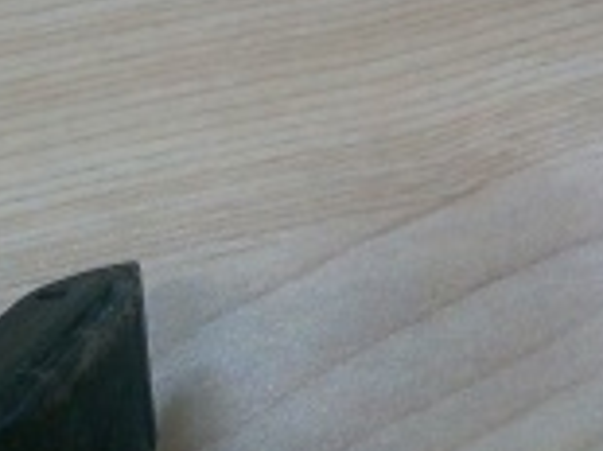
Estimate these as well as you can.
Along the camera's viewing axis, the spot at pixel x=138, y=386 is 8.8 centimetres out.
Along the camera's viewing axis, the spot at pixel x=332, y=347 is 11.0 centimetres out.
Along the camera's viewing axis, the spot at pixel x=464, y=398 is 10.4 centimetres out.
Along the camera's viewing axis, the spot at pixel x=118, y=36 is 14.0 centimetres out.
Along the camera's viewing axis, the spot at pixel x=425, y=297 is 11.2 centimetres out.
